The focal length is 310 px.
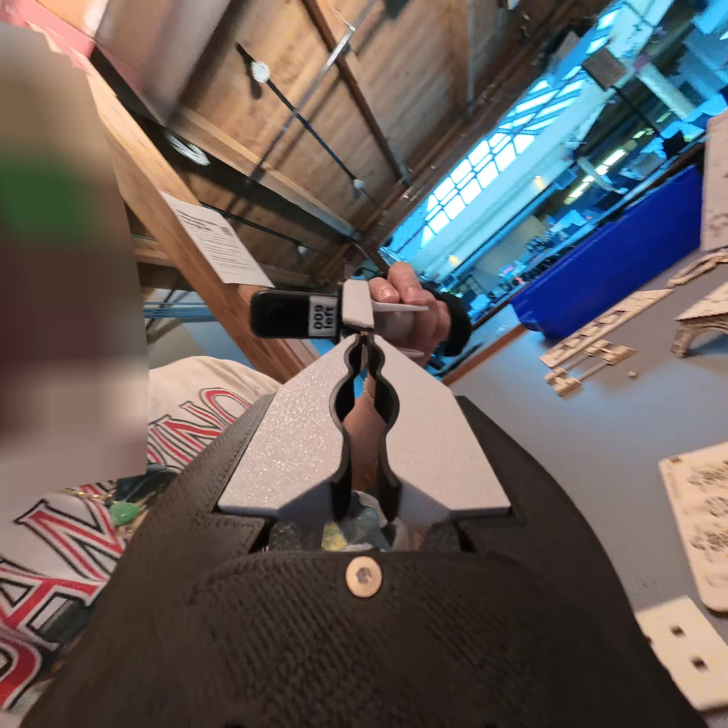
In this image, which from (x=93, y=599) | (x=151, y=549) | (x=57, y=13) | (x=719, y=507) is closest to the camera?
(x=151, y=549)

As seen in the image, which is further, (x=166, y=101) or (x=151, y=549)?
(x=166, y=101)

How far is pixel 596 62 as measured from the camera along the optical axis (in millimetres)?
2487

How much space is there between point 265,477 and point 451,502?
4.1 centimetres

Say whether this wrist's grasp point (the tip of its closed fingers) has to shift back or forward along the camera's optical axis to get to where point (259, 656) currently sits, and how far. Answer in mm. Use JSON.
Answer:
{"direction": "back", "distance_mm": 111}

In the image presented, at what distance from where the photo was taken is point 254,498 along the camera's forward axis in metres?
0.065

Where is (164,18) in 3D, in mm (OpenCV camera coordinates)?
(-851, -1473, 1302)

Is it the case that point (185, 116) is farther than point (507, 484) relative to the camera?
Yes

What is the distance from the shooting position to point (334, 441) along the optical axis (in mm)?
79

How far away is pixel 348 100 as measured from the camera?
3.173 metres

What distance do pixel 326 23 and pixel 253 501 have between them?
3.312m

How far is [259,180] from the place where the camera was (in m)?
2.914

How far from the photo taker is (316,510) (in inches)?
2.77

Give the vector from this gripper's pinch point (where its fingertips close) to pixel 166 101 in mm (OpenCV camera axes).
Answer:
(-852, -1119, 1165)

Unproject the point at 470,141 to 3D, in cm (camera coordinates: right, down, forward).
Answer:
(160.1, -334.2, 458.2)

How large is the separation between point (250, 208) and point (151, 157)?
251.6 cm

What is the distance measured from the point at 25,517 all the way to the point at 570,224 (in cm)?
641.3

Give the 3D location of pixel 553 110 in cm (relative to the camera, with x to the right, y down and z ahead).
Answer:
(303.1, -407.1, 489.8)

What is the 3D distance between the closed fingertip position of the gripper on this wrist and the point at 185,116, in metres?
2.859

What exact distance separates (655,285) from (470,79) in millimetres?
4637

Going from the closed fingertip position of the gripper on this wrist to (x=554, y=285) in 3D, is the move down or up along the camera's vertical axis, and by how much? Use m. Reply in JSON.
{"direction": "up", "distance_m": 0.119}

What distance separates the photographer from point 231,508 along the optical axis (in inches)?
2.50

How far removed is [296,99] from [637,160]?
15.537 ft

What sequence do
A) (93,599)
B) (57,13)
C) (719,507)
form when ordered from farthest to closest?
(57,13) > (93,599) > (719,507)

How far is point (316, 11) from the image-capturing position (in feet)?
7.204

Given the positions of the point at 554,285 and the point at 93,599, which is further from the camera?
the point at 554,285

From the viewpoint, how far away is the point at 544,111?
4919 millimetres
